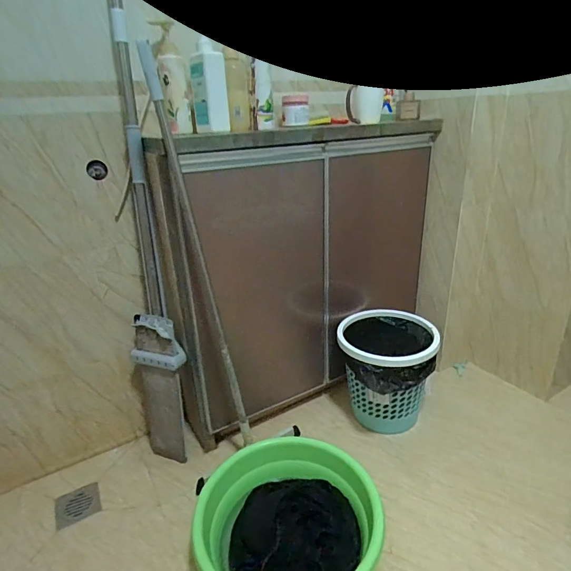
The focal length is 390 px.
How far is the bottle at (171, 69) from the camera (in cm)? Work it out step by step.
Edge pixels: (160, 19), (186, 134)
Physical span: about 25.2 cm
Span in pixels = sqrt((186 - 160)^2 + (134 - 19)^2) = 118 px
Depth = focal length * physical span / span in pixels = 390 * 25.2 / 118 = 83.3 cm
